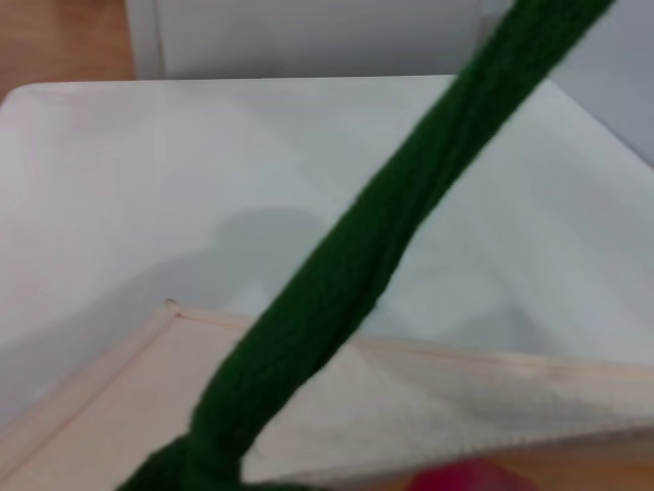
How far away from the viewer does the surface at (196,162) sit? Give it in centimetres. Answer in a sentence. From the lens, the surface at (196,162) is about 50.1 cm away.
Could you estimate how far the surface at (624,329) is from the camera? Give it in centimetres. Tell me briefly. The depth of the surface at (624,329) is 36.6 cm.
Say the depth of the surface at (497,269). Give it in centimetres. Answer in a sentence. From the lens, the surface at (497,269) is about 41.1 cm away.
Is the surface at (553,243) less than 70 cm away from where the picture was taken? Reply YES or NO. YES
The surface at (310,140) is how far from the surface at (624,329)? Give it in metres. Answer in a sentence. The direct distance between the surface at (624,329) and the surface at (310,140) works out to 0.293 m.
